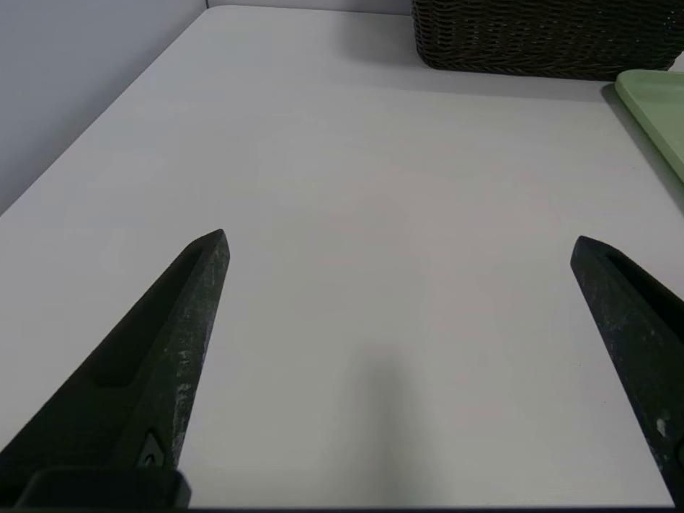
Q: What is the depth value of pixel (502, 71)?
A: 43.1 centimetres.
Q: How do pixel (190, 34) and pixel (140, 155) compare, which is closer to the camera?
A: Pixel (140, 155).
Q: Range to pixel (114, 125)?
A: 35.7 centimetres.
